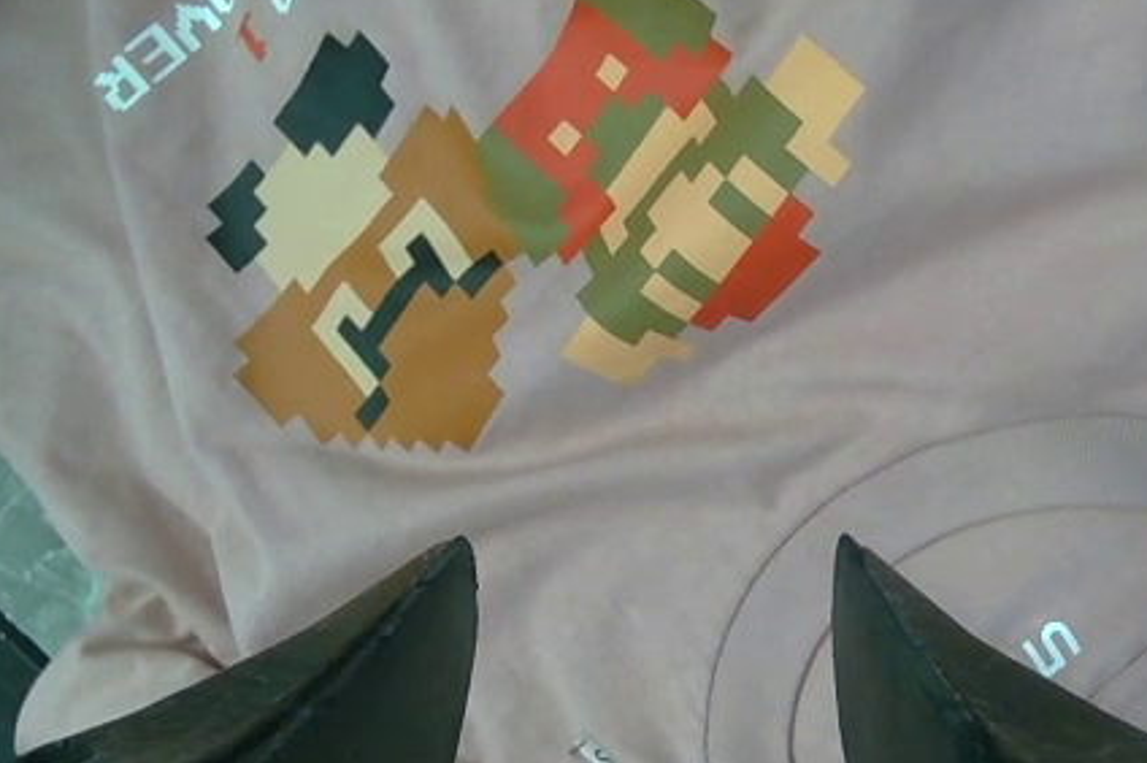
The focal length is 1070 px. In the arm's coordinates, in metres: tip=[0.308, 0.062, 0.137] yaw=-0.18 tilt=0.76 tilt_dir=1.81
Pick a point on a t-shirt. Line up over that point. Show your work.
T-shirt: at (650, 196)
Spot straight below the gripper: (857, 419)
Offset right in the image ≈ -0.052 m
Offset up in the image ≈ 0.055 m
Image right, in the arm's axes = (cos(yaw), sin(yaw)) = (cos(-0.18), sin(-0.18)) = (0.984, -0.179)
Image up, in the arm's axes = (-sin(yaw), cos(yaw)) = (0.179, 0.984)
Move = offset right * image right + offset up * image up = -0.052 * (0.984, -0.179) + 0.055 * (0.179, 0.984) = (-0.041, 0.063) m
Goal = tip + move = (0.308, 0.062) + (-0.041, 0.063) = (0.267, 0.125) m
Distance to move = sqrt((-0.041)^2 + 0.063^2) = 0.075 m
Lined up before moving (within 0.02 m)? 0.075 >= 0.02, so no
